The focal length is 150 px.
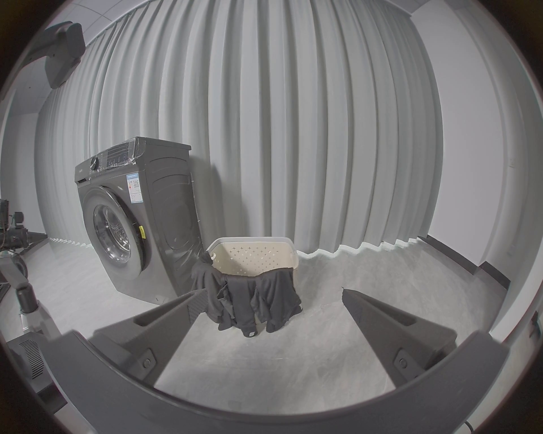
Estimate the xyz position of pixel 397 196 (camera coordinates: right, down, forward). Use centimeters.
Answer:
(108.3, -17.7, 102.5)

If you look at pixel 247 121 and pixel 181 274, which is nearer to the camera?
pixel 181 274

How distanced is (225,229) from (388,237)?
144.0 centimetres

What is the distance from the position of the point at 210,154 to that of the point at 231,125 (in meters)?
0.25

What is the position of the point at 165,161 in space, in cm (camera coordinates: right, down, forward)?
(-47.0, -24.5, 54.1)

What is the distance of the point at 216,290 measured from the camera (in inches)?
18.54

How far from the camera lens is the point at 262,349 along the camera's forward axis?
484 mm

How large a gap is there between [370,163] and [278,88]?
2.711ft

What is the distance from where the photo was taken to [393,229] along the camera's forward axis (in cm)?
112.0

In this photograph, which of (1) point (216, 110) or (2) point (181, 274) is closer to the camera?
(2) point (181, 274)

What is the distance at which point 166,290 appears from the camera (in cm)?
57.7

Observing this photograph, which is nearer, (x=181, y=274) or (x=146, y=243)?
(x=146, y=243)

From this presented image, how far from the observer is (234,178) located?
0.96 metres

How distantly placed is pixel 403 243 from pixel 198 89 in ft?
7.19

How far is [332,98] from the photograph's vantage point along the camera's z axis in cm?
80.3

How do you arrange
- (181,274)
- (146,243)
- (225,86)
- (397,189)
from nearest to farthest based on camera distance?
(146,243), (181,274), (225,86), (397,189)

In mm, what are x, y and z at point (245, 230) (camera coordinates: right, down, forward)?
(-207, 107, 1119)

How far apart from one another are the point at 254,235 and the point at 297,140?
745 millimetres

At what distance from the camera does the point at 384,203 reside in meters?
1.04

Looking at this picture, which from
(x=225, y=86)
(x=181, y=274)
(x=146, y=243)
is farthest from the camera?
(x=225, y=86)

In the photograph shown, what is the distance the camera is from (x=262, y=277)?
0.49 meters

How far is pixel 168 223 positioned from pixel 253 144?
671 mm

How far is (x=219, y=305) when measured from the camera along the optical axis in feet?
1.56
